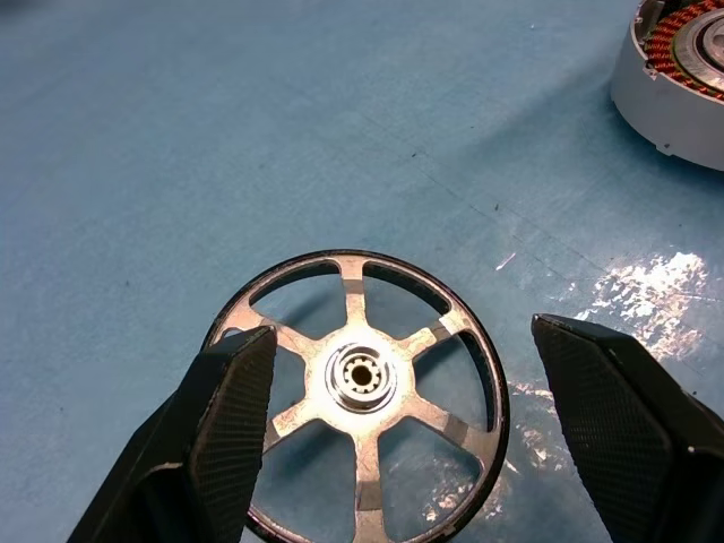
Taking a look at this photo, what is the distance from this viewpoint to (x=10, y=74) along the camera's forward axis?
25.8 centimetres

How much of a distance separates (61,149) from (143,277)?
0.10 metres

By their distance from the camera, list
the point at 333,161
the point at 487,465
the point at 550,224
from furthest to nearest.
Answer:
the point at 333,161, the point at 550,224, the point at 487,465

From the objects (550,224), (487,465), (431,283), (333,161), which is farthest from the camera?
(333,161)

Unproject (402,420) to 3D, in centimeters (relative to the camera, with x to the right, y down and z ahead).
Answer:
(1.2, 4.4, 13.4)

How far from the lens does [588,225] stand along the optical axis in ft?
0.52

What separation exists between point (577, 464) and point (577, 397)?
0.043 ft

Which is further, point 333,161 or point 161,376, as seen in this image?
point 333,161

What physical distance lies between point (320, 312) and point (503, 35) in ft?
0.54

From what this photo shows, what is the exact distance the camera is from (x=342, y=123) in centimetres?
19.9

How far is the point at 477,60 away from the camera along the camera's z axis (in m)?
0.21

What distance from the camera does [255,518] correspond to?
11.9cm

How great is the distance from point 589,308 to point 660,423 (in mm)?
88

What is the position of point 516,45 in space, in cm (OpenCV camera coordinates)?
(7.3, -10.9, 21.1)

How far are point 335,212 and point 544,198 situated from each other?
3.13 inches

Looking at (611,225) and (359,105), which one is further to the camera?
(359,105)

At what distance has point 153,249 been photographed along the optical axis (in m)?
0.18

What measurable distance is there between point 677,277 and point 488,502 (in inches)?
3.78

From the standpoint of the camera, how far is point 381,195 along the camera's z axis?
177 mm

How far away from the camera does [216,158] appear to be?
7.90 inches

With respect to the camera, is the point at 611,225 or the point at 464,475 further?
the point at 611,225

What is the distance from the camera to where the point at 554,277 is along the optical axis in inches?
5.95

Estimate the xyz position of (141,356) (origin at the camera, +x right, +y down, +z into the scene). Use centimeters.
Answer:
(-8.1, 3.0, 16.2)
